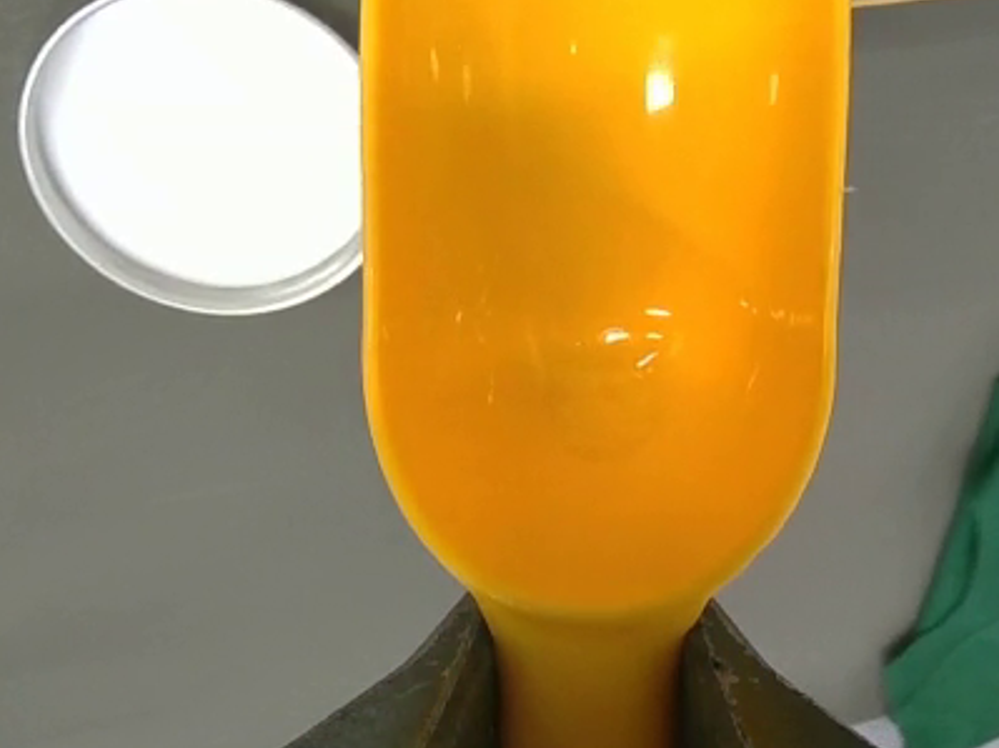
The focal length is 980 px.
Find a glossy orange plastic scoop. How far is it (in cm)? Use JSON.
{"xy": [604, 46], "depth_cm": 10.8}
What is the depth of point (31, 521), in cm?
30.5
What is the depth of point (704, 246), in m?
0.114
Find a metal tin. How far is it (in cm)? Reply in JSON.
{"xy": [158, 283], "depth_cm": 26.0}
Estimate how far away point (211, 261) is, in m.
0.262
